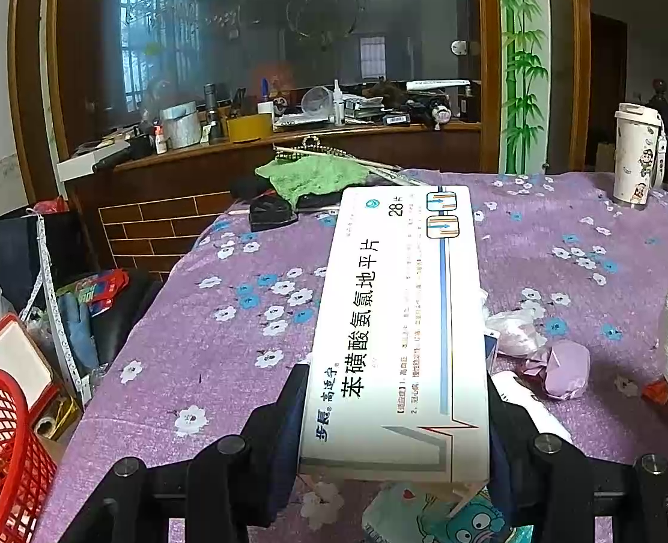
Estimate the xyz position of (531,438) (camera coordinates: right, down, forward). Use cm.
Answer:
(4.5, 4.0, 7.1)

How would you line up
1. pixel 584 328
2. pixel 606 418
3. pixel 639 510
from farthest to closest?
pixel 584 328 → pixel 606 418 → pixel 639 510

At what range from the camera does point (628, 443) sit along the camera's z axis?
0.151 meters

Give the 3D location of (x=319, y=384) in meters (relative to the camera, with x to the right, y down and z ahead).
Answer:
(-0.005, 0.032, 0.101)

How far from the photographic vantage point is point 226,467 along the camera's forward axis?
0.069 metres

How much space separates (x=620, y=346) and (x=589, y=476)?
24.7cm

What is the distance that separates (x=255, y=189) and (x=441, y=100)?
1.539ft

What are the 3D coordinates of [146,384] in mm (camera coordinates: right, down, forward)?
(-147, 84, 249)

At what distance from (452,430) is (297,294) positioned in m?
0.273

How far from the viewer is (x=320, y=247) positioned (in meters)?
0.432

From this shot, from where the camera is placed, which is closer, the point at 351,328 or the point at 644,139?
the point at 351,328

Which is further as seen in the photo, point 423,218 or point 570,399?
point 570,399

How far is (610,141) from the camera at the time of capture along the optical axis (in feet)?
9.951

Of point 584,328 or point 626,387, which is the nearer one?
point 626,387

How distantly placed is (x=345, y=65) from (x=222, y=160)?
0.397 m

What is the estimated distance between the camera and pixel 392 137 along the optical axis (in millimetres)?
777

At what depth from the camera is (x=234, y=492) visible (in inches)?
2.57

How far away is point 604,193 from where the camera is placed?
21.62 inches

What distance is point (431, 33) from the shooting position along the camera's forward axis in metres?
0.795

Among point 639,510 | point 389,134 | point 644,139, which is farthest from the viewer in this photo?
point 389,134

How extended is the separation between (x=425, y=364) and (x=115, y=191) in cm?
107.8

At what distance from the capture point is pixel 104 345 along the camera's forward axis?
74.2 centimetres
